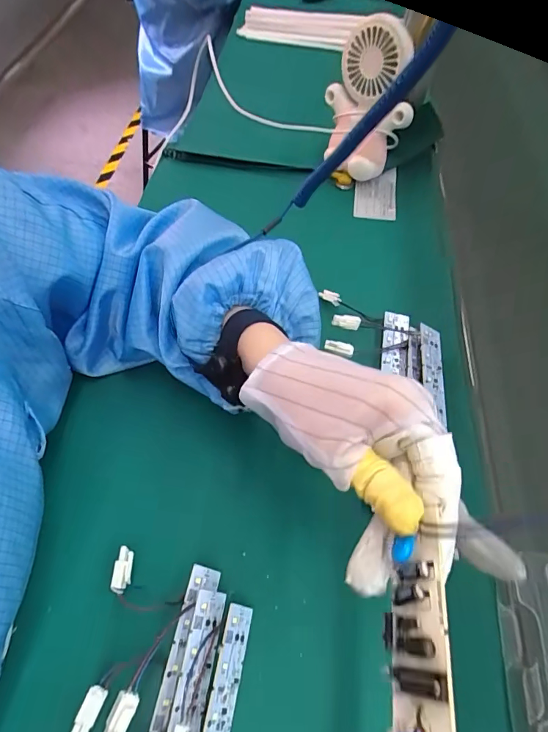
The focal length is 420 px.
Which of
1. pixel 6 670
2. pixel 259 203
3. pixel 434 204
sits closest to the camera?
pixel 6 670

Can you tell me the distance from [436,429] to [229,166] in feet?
1.587

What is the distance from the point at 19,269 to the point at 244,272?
0.437ft

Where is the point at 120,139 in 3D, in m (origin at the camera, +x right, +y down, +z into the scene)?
(-0.731, -1.078, 1.992)

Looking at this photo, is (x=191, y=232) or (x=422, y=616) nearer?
(x=422, y=616)

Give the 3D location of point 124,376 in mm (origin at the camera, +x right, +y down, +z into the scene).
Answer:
(-136, 9, 378)

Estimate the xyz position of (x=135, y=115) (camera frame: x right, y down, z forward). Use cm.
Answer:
(-66.2, -119.5, 199.5)

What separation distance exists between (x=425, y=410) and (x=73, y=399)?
311mm

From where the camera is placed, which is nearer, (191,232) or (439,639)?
(439,639)

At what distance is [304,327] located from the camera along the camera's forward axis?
0.963ft

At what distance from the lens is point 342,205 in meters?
0.499

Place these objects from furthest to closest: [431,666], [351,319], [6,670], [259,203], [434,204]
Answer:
[259,203], [434,204], [351,319], [6,670], [431,666]

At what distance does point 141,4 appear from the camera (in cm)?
138.9

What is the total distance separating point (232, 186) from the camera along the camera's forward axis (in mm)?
580

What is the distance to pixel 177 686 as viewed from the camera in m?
0.237

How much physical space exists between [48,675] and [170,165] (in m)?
0.573

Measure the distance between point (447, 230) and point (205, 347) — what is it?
366 mm

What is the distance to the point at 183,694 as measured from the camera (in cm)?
23.6

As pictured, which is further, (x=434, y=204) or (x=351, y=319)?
(x=434, y=204)

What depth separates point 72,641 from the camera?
0.903 feet

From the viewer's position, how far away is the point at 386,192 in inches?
20.12

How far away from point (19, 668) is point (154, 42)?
66.47 inches

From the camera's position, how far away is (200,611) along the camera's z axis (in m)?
0.256
